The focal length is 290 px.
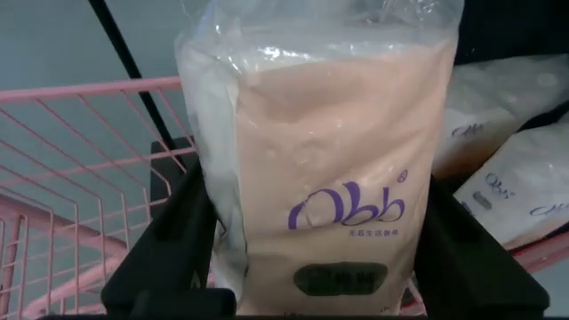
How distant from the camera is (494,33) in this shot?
44.1 cm

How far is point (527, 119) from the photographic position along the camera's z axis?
1.011 ft

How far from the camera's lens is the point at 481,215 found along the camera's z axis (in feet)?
1.005

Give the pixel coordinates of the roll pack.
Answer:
[329,133]

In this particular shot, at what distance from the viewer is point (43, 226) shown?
0.335 m

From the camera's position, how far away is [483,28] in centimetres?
43.4

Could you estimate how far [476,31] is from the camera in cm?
43.5

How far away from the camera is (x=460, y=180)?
38.7 cm

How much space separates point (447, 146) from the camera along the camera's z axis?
33.1cm
